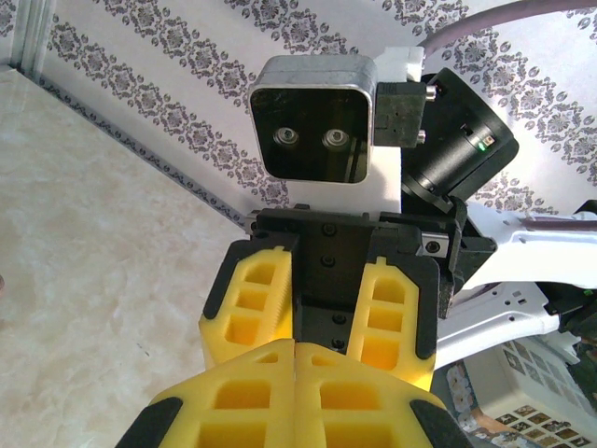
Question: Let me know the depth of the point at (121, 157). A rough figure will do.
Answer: 66 centimeters.

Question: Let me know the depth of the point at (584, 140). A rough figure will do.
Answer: 59 centimeters.

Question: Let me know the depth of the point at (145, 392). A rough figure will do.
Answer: 42 centimeters.

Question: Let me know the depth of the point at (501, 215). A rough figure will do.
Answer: 31 centimeters.

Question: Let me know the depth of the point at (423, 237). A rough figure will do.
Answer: 16 centimeters.

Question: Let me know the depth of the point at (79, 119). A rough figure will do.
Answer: 67 centimeters.

